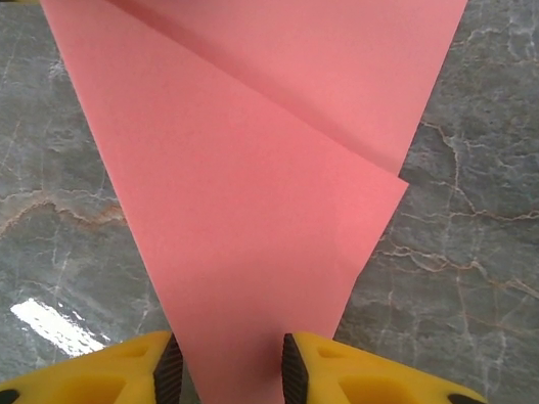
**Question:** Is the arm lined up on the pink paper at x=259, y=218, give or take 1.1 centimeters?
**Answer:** no

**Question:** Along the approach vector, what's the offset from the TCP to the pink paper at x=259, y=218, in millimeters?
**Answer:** 24 millimeters

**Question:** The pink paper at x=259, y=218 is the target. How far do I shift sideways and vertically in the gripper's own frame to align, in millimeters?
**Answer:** 7 millimeters right, 22 millimeters up

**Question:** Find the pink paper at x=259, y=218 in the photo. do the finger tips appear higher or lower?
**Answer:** lower

